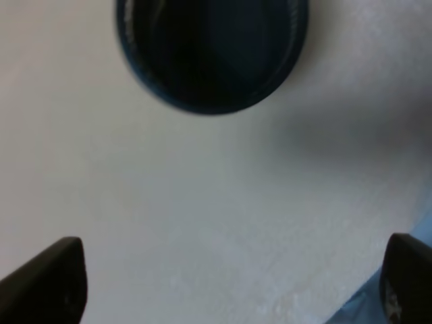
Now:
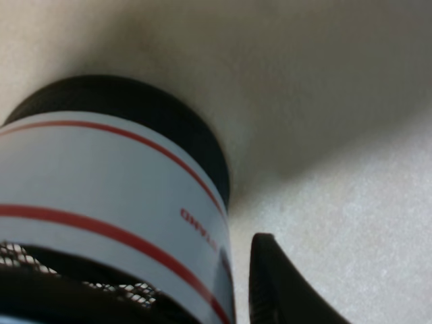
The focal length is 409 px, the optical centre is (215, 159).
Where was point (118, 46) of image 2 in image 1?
out of view
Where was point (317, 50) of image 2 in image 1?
out of view
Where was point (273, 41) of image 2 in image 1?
out of view
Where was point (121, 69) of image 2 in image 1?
out of view
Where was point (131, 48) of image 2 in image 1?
out of view
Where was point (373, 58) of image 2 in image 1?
out of view
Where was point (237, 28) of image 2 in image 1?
out of view
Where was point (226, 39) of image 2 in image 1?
out of view
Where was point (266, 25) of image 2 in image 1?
out of view
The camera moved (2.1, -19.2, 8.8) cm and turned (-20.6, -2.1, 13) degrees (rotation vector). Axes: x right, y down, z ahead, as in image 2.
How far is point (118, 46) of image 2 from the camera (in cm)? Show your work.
Same point in image 1: out of view, so can't triangulate
Depth by eye ≈ 12.5 cm
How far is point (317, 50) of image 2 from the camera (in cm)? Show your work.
Same point in image 1: out of view, so can't triangulate
Depth by eye ≈ 12.8 cm
